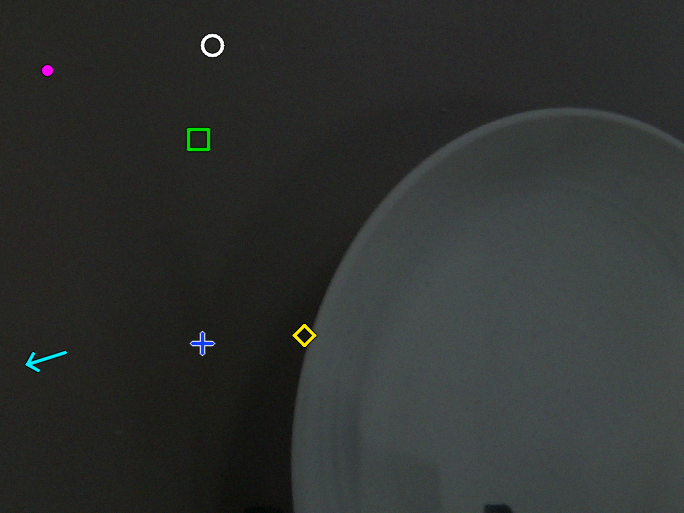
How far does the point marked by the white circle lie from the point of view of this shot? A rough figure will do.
15 centimetres
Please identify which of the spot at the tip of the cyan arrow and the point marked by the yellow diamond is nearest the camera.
the spot at the tip of the cyan arrow
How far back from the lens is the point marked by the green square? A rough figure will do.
14 centimetres
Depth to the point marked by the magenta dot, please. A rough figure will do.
13 centimetres
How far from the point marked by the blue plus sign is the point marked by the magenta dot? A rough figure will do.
8 centimetres
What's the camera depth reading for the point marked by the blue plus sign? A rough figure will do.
14 centimetres
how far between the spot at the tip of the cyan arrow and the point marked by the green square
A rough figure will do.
7 centimetres
